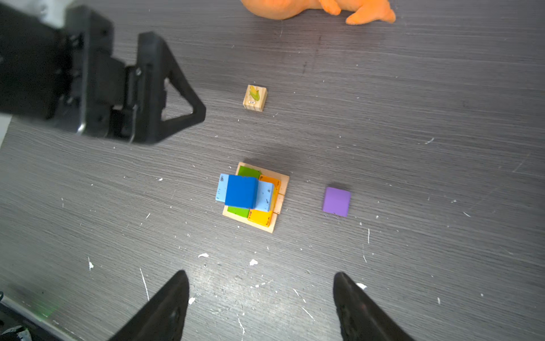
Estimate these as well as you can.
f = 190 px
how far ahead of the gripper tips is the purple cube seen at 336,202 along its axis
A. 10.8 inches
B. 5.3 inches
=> B
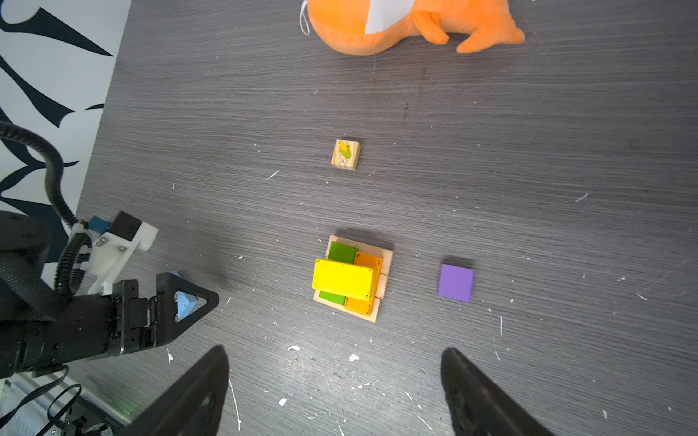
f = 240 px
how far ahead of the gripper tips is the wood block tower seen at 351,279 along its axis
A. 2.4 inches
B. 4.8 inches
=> B
